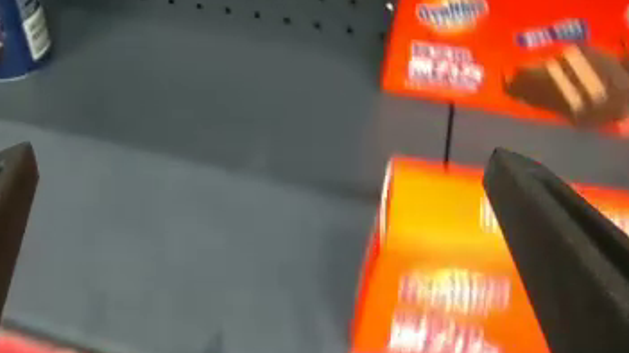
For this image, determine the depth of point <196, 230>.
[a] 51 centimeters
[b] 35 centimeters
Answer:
[b]
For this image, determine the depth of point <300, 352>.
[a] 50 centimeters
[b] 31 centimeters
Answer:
[b]
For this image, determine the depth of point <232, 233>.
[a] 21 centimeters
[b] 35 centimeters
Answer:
[b]
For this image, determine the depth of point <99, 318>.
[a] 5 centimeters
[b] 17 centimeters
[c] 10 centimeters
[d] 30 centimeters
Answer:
[d]
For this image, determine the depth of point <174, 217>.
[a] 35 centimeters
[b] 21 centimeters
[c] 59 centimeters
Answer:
[a]
